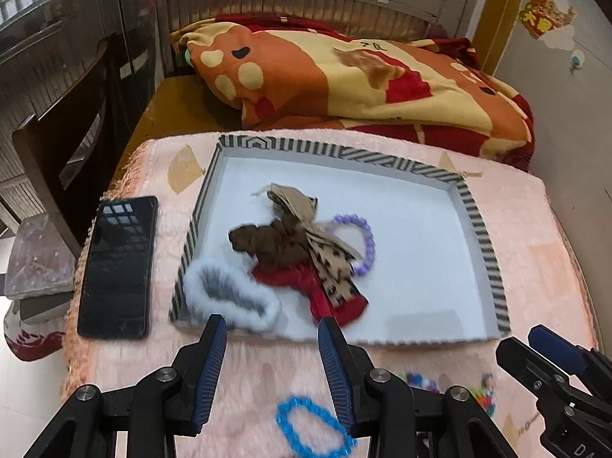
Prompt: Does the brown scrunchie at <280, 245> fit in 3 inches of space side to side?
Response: Yes.

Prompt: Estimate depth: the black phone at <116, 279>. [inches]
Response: Roughly 9 inches from the viewpoint.

